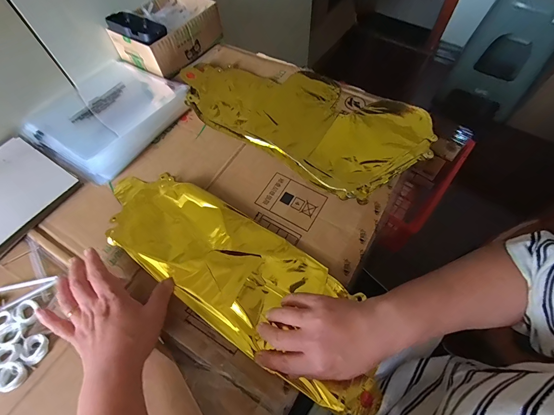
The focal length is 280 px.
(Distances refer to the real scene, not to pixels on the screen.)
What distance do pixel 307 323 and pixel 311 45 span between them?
1.864 meters

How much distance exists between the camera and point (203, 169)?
18.00 inches

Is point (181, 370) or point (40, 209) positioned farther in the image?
point (40, 209)

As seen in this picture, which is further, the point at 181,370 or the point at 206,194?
the point at 206,194

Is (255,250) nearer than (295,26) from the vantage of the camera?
Yes

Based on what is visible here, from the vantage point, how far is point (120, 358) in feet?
0.868

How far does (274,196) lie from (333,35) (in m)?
1.713

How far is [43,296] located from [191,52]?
19.76 inches

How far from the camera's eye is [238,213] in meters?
0.404

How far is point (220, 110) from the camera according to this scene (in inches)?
20.40

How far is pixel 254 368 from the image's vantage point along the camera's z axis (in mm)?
328

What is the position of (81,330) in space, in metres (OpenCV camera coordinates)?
(-0.211, 0.133, 0.306)

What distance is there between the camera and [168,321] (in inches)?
13.84

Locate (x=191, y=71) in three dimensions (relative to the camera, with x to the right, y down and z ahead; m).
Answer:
(-0.167, -0.265, 0.554)

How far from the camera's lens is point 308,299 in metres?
0.316

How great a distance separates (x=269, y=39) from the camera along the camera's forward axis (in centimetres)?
142.5

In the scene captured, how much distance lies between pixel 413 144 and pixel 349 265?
24.8cm

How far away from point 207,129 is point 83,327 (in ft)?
1.116

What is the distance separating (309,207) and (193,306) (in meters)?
0.208

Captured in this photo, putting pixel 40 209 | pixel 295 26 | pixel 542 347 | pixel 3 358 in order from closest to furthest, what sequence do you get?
pixel 542 347 < pixel 3 358 < pixel 40 209 < pixel 295 26

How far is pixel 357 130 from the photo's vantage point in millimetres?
499

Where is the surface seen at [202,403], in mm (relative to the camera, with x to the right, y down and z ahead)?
(-81, 214, 311)

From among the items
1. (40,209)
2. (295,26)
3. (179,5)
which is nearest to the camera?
(40,209)
